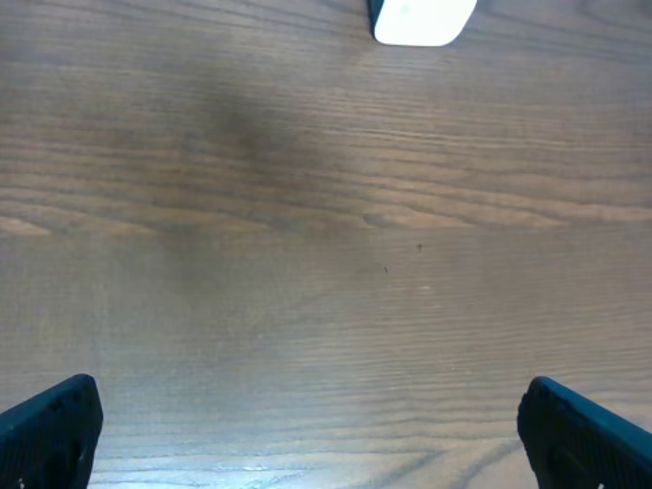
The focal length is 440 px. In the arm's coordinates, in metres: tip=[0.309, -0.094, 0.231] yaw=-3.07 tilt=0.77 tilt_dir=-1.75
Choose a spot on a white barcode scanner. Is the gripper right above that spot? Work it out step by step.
White barcode scanner: pixel (414, 22)
Where the gripper would land: (229, 382)
Error right in the picture ≈ 0.148 m
Error up in the picture ≈ 0.317 m
Picture right, in the arm's axes = (cos(yaw), sin(yaw)) = (cos(-3.07), sin(-3.07)) = (-0.997, -0.072)
Picture up, in the arm's axes = (-sin(yaw), cos(yaw)) = (0.072, -0.997)
Move = error right * picture right + error up * picture up = 0.148 * (-0.997, -0.072) + 0.317 * (0.072, -0.997) = (-0.125, -0.327) m
Target = tip + move = (0.309, -0.094) + (-0.125, -0.327) = (0.184, -0.421) m
Length of the move = sqrt((-0.125)^2 + (-0.327)^2) = 0.350 m
Lined up (within 0.02 m)? 0.350 >= 0.02, so no
